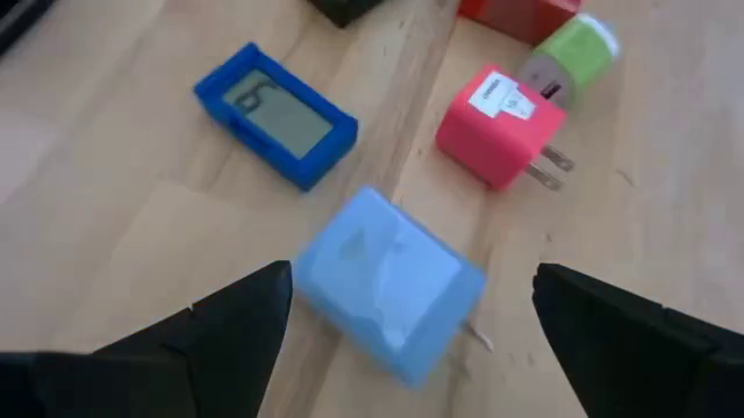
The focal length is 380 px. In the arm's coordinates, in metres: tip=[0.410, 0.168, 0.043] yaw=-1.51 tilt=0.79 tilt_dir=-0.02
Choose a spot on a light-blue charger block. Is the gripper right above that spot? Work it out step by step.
Light-blue charger block: pixel (427, 294)
Where the gripper would land: (404, 283)
Error right in the picture ≈ 0.007 m
Error up in the picture ≈ -0.002 m
Picture right, in the arm's axes = (cos(yaw), sin(yaw)) = (cos(-1.51), sin(-1.51)) = (0.061, -0.998)
Picture up, in the arm's axes = (-sin(yaw), cos(yaw)) = (0.998, 0.061)
Move = error right · picture right + error up · picture up = 0.007 · (0.061, -0.998) + (-0.002) · (0.998, 0.061) = (-0.002, -0.007) m
New position = tip + move = (0.410, 0.168) + (-0.002, -0.007) = (0.408, 0.161) m
Distance to move = √((-0.002)² + (-0.007)²) = 0.007 m
Lined up (within 0.02 m)? 0.007 < 0.02, so yes
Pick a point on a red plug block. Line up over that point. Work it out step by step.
Red plug block: pixel (502, 122)
Where the gripper would land: (404, 283)
Error right in the picture ≈ 0.039 m
Error up in the picture ≈ 0.062 m
Picture right, in the arm's axes = (cos(yaw), sin(yaw)) = (cos(-1.51), sin(-1.51)) = (0.061, -0.998)
Picture up, in the arm's axes = (-sin(yaw), cos(yaw)) = (0.998, 0.061)
Move = error right · picture right + error up · picture up = 0.039 · (0.061, -0.998) + 0.062 · (0.998, 0.061) = (0.064, -0.035) m
New position = tip + move = (0.410, 0.168) + (0.064, -0.035) = (0.474, 0.133) m
Distance to move = √(0.064² + (-0.035)²) = 0.073 m
Lined up to begin with (within 0.02 m)? 0.073 ≥ 0.02, so no
